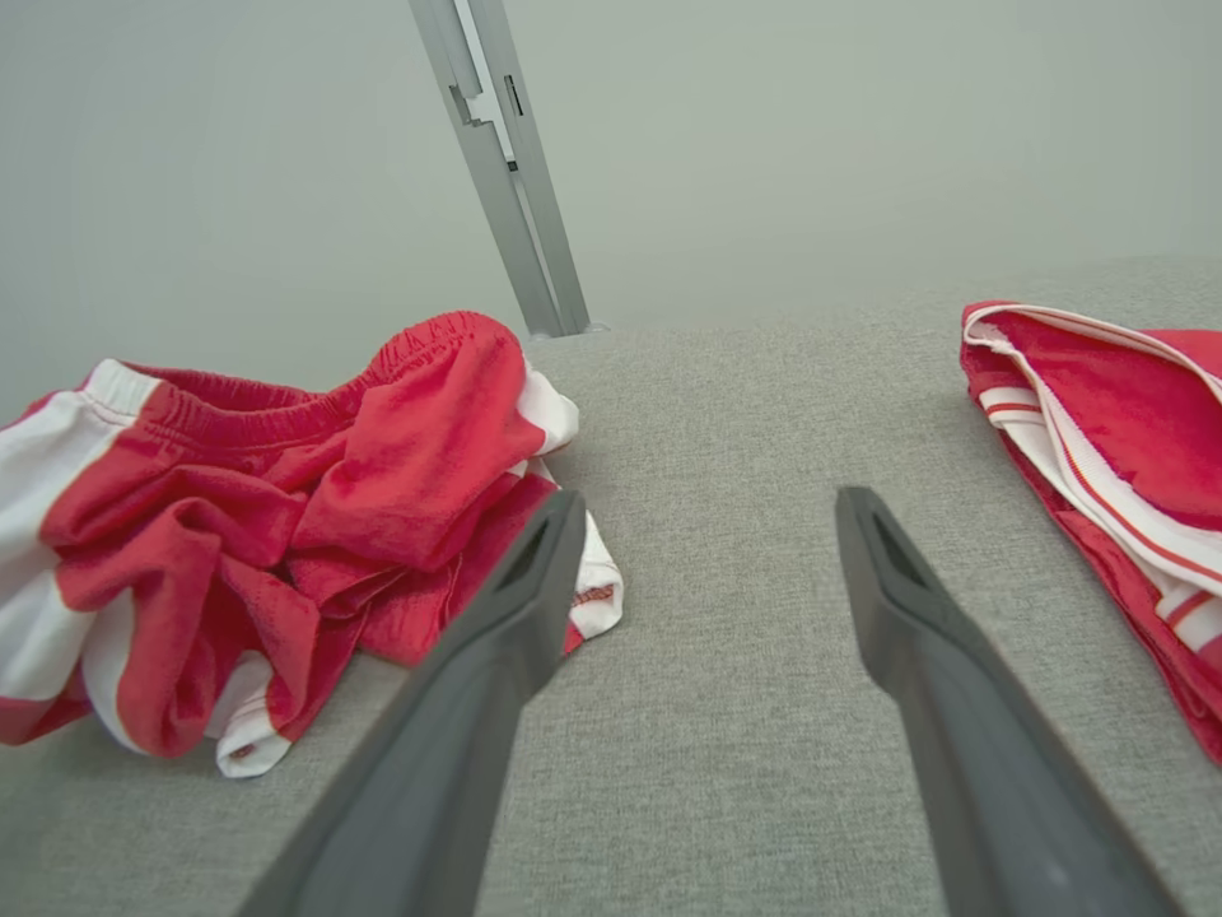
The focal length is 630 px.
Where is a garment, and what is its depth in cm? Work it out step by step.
Position in the image: (204, 530)
Opposite edges: (109, 360), (338, 679)
Size in pixels = sqrt((338 - 109)^2 + (679 - 360)^2) = 393 px
True size: about 12.3 cm
Distance from the camera = focal length * true size / size in pixels = 630 * 12.3 / 393 = 19.7 cm
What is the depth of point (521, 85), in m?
0.605
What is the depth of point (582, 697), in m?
0.201
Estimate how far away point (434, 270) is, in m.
0.719
